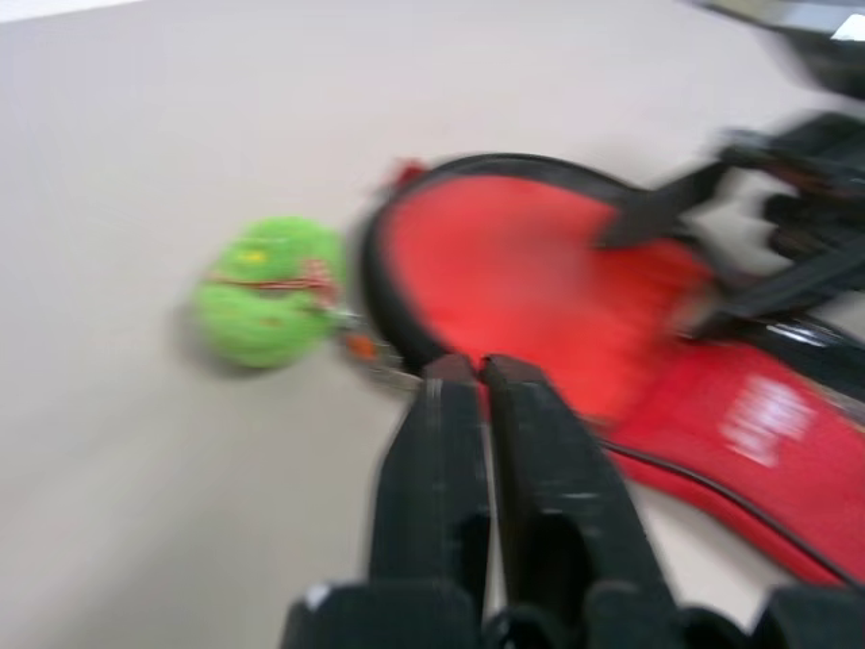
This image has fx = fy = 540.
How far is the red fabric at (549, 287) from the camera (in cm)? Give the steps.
Actual span ≈ 14.3 cm
Opposite edges: (393, 211), (673, 348)
Apparent span = √((673 - 393)² + (348 - 211)²) = 312 px
Distance from the camera = focal length × actual span / apparent span = 540 × 14.3 / 312 = 24.8 cm
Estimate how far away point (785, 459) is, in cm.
18.9
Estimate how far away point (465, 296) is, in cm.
23.2
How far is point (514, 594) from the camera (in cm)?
6.8
